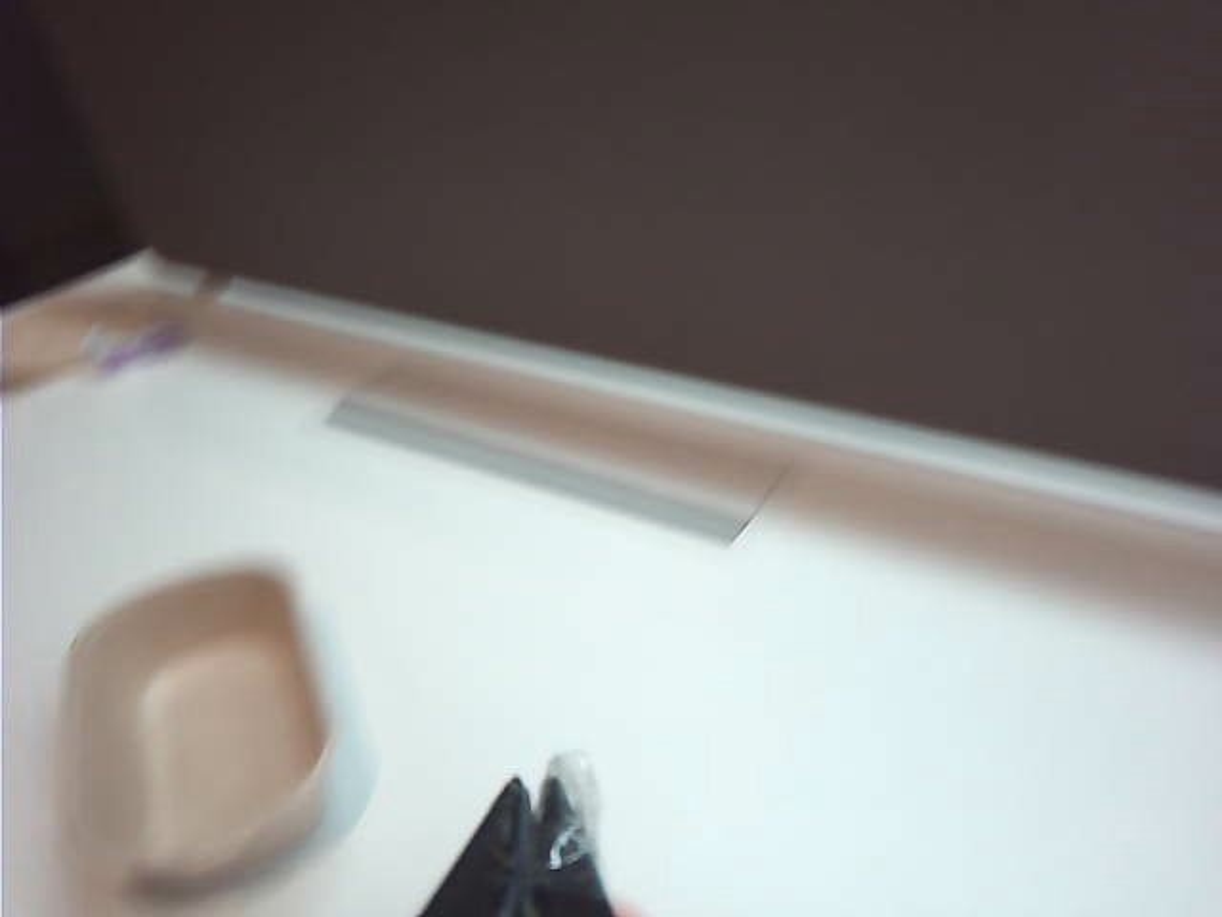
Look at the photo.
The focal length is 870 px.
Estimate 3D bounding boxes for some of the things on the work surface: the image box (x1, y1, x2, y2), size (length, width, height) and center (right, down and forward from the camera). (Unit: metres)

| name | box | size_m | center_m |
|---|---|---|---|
| beige plastic container | [65, 569, 330, 885] | [0.183, 0.108, 0.040] | [-0.203, 0.131, 0.437] |

